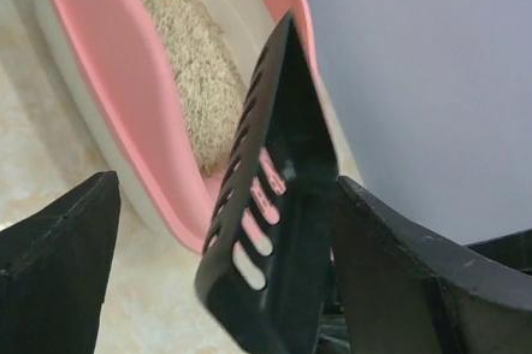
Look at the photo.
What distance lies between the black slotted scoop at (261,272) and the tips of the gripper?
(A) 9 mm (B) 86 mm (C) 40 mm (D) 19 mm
B
